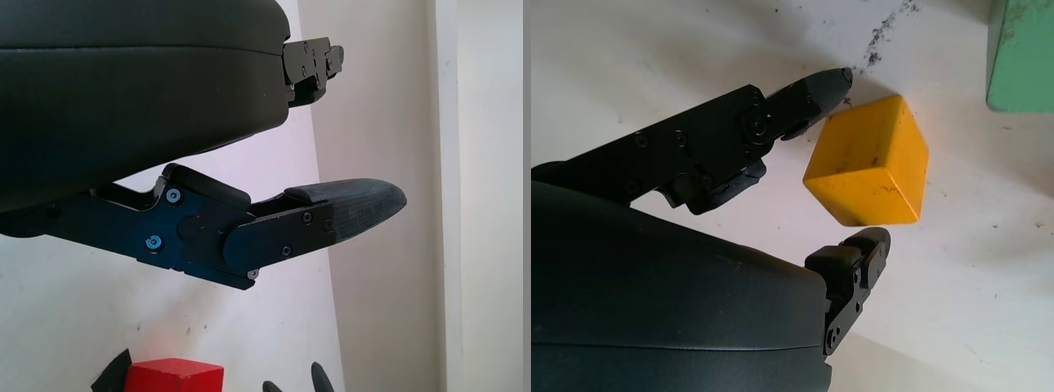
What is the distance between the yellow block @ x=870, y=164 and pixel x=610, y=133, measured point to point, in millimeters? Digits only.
271
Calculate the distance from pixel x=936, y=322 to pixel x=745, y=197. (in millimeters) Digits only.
325
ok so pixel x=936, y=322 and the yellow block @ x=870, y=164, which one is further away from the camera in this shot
pixel x=936, y=322
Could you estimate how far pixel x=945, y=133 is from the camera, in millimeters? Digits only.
172
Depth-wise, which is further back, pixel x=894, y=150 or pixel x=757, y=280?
pixel x=894, y=150
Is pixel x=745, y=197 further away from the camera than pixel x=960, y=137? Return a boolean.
True
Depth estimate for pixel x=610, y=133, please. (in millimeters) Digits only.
304
